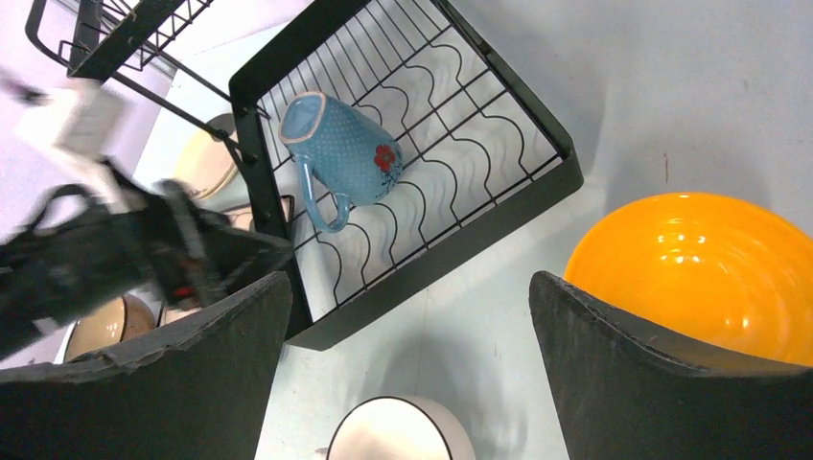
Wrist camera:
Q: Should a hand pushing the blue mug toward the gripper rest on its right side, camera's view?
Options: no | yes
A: no
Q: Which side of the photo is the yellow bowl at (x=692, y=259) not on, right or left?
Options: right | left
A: left
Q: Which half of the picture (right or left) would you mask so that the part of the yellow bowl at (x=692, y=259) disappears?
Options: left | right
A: right
